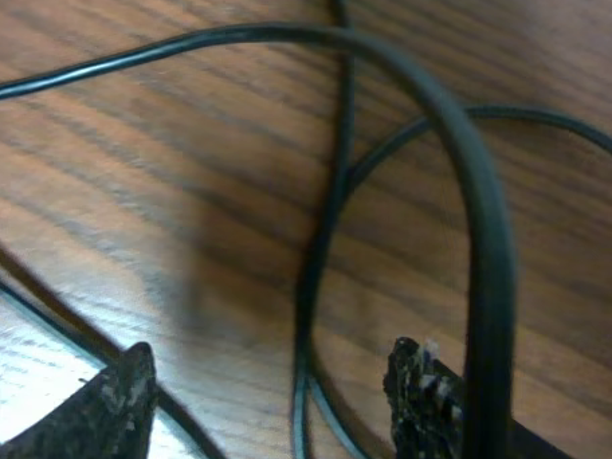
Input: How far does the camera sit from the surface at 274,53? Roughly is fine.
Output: about 14 cm
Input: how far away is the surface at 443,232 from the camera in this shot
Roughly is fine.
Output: about 15 cm
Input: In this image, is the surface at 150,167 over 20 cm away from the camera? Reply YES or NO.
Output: NO
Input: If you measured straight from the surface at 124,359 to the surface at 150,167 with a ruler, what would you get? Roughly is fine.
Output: about 6 cm
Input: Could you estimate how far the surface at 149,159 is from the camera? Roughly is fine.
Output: about 13 cm
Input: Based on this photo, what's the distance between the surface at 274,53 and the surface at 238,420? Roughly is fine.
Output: about 11 cm
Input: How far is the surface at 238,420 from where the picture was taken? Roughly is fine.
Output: about 13 cm
